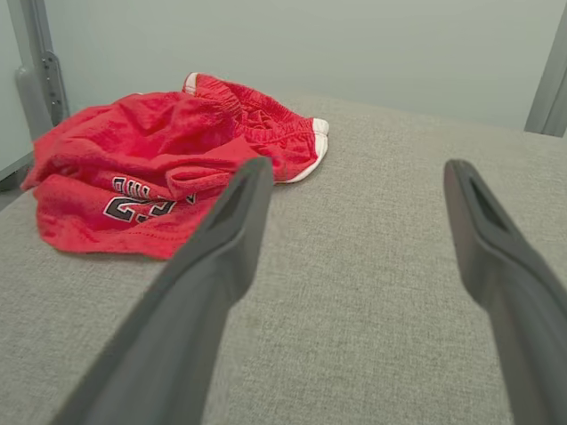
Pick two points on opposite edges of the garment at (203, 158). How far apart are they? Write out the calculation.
Physical size ≈ 21.8 cm
Opposite edges: (37, 213), (322, 119)
Apparent size = sqrt((322 - 37)^2 + (213 - 119)^2) = 300 px
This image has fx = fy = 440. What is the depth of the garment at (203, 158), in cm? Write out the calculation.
Depth = focal length * physical size / apparent size = 440 * 21.8 / 300 = 32.0 cm
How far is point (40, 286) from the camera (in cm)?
24.6
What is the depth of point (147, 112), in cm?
36.5
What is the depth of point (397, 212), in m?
0.324
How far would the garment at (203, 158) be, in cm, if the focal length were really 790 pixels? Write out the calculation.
Depth = focal length * physical size / apparent size = 790 * 21.8 / 300 = 57.4 cm
